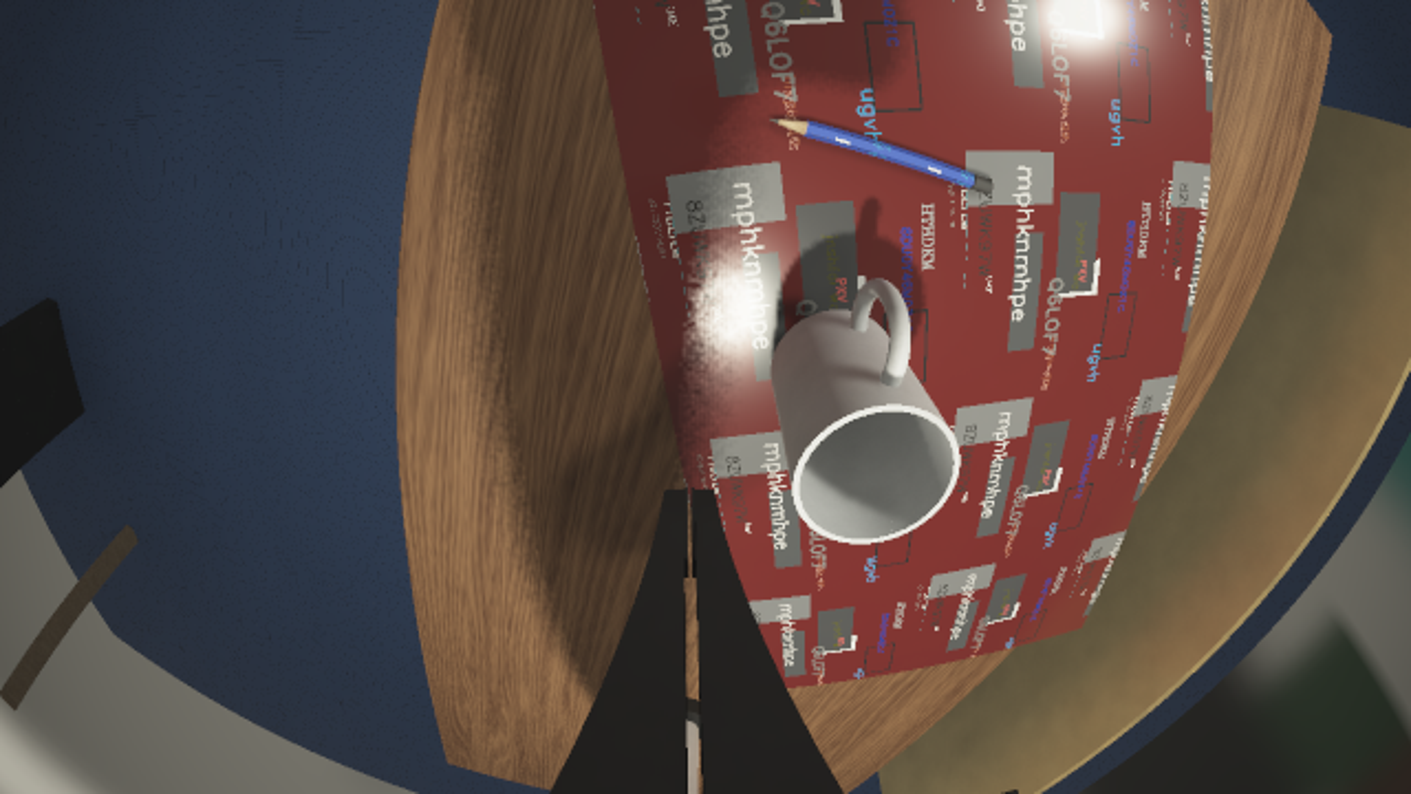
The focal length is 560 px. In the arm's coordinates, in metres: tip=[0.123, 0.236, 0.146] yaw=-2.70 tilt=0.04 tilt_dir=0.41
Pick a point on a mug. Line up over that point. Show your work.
Mug: at (871, 453)
Where the gripper would land: (699, 307)
Error right in the picture ≈ 0.103 m
Error up in the picture ≈ -0.072 m
Picture right, in the arm's axes = (cos(yaw), sin(yaw)) = (cos(-2.70), sin(-2.70)) = (-0.904, -0.427)
Picture up, in the arm's axes = (-sin(yaw), cos(yaw)) = (0.427, -0.904)
Move = error right · picture right + error up · picture up = 0.103 · (-0.904, -0.427) + (-0.072) · (0.427, -0.904) = (-0.124, 0.021) m
New position = tip + move = (0.123, 0.236) + (-0.124, 0.021) = (-0.001, 0.257) m
Distance to move = √((-0.124)² + 0.021²) = 0.126 m
Lined up to begin with (within 0.02 m)? 0.126 ≥ 0.02, so no
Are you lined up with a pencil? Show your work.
Pencil: at (887, 153)
Where the gripper would land: (699, 307)
Error right in the picture ≈ 0.099 m
Error up in the picture ≈ 0.096 m
Picture right, in the arm's axes = (cos(yaw), sin(yaw)) = (cos(-2.70), sin(-2.70)) = (-0.904, -0.427)
Picture up, in the arm's axes = (-sin(yaw), cos(yaw)) = (0.427, -0.904)
Move = error right · picture right + error up · picture up = 0.099 · (-0.904, -0.427) + 0.096 · (0.427, -0.904) = (-0.049, -0.129) m
New position = tip + move = (0.123, 0.236) + (-0.049, -0.129) = (0.074, 0.107) m
Distance to move = √((-0.049)² + (-0.129)²) = 0.138 m
Lined up (within 0.02 m)? 0.138 ≥ 0.02, so no
